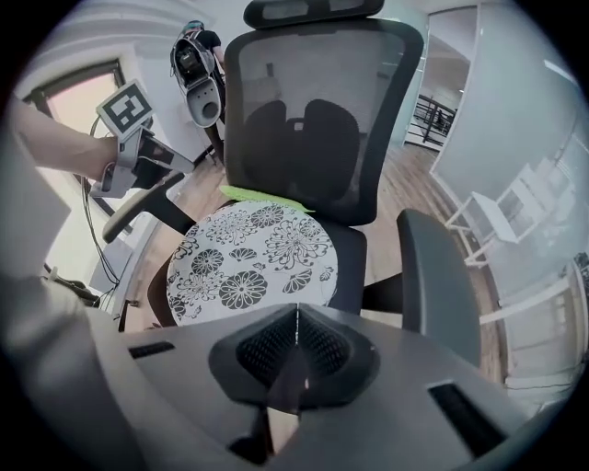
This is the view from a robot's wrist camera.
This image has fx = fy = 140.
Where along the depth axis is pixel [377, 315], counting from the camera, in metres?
0.614
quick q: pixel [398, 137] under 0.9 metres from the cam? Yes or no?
no
